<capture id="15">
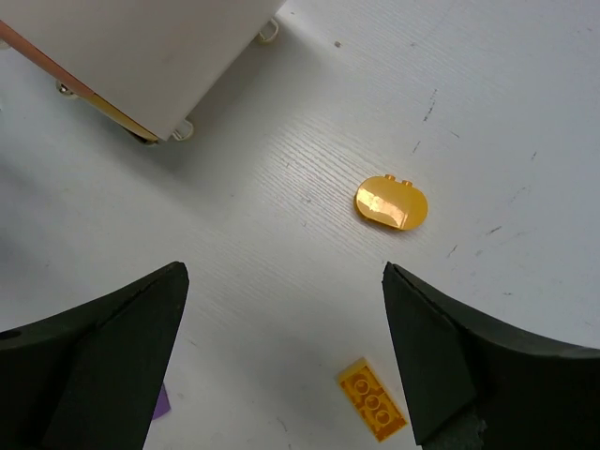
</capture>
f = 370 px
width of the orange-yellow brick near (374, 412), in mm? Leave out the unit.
32
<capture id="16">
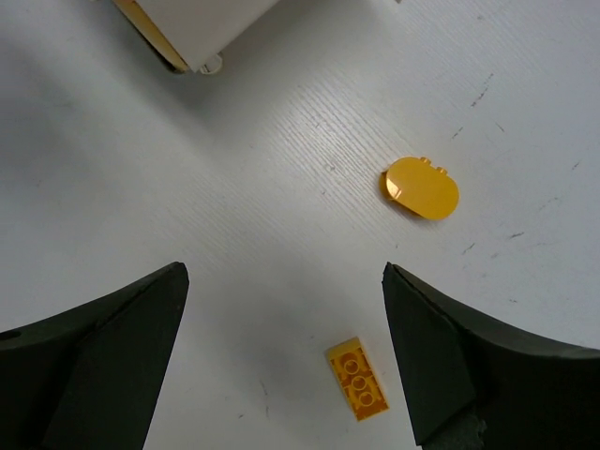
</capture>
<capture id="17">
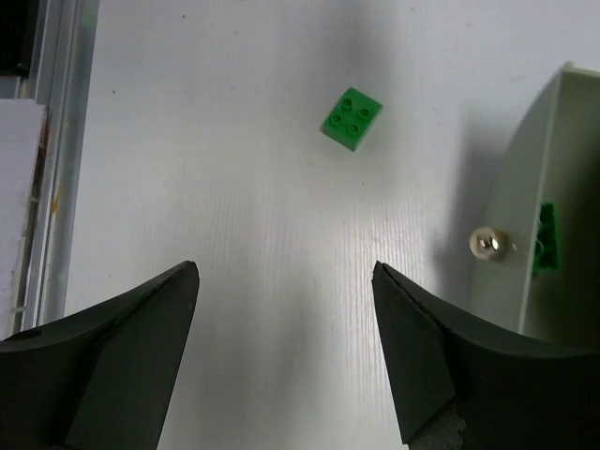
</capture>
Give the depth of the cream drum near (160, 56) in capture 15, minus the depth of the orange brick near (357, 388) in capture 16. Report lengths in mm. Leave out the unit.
-95
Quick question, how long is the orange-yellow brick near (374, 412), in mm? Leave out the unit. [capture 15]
66
